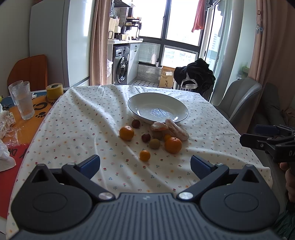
Could you estimate how far the small orange located at (144, 155) is from the camera? In centimetres, please. No need to be exact. Just the number.
=> 31
would the small orange located at (144, 155) be more than 1 cm across
=> yep
